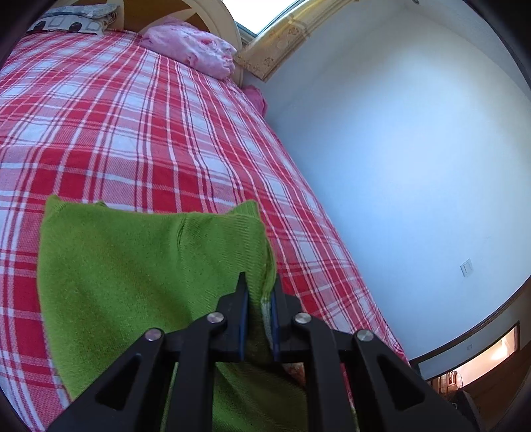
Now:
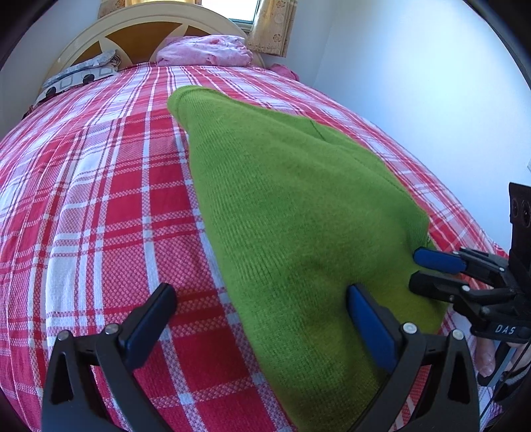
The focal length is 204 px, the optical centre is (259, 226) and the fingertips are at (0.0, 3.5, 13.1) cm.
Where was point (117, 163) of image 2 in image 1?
[17, 251]
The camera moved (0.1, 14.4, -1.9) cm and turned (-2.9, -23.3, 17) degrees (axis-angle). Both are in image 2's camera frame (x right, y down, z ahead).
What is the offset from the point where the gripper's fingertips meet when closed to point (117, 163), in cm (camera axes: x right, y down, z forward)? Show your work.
Same point in image 1: (17, 251)
Lens distortion: too large to triangulate
Depth ≈ 17.6 cm
Right of the camera ≈ -15.5 cm
Down from the camera ≈ -7.0 cm
Offset = (right, down, depth) − fingertips = (-15.5, -7.0, 17.6) − (0.0, 3.5, 13.1) = (-15.5, -10.5, 4.5) cm
Between the fingers? no
